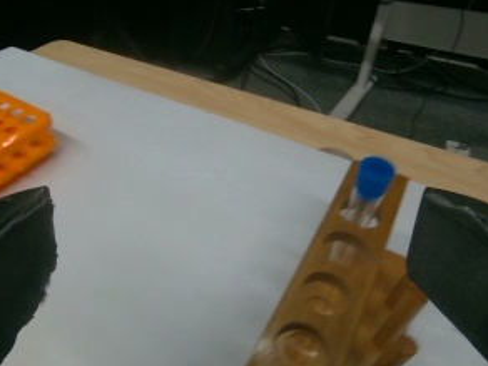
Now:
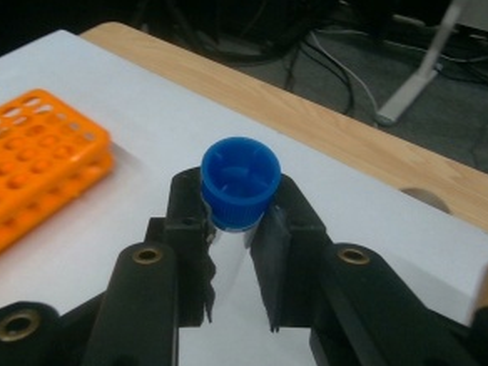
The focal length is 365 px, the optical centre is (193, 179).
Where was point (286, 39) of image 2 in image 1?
[235, 62]
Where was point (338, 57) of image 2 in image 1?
[285, 76]
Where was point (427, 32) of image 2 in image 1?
[361, 50]
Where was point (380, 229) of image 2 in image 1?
[292, 176]
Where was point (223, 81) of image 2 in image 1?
[161, 79]
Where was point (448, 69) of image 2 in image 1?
[382, 80]
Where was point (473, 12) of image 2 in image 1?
[394, 28]
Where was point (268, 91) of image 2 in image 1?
[201, 84]
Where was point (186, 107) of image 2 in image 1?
[125, 99]
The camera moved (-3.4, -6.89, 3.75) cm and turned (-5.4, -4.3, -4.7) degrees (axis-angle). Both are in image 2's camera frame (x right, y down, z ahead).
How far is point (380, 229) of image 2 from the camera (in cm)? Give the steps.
Match in image 1: (292, 176)
Lens distortion: small
Corrected for the turn = (292, 176) rotated by (5.4, 4.3, 4.7) degrees = (324, 151)
Shift in y = 151 − 229 = -78 px
Pixels from centre = 151 − 179 = -28 px
Depth = (focal length × move down − pixels from centre × move ahead) / shift = (365 × (-6.89) − (-28) × 3.75) / (-78) = (-2514.85 − (-105)) / (-78) = -2409.85 / (-78) = 30.9 cm
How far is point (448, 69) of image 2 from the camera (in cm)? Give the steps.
Match in image 1: (382, 80)
Lens distortion: small
Corrected for the turn = (382, 80) rotated by (5.4, 4.3, 4.7) degrees = (434, 55)
Shift in x = 434 − 448 = -14 px
Pixels from centre = 434 − 193 = 241 px
Depth = (focal length × move right − pixels from centre × move ahead) / shift = (365 × (-3.4) − 241 × 3.75) / (-14) = (-1241 − 903.75) / (-14) = -2144.75 / (-14) = 153.2 cm
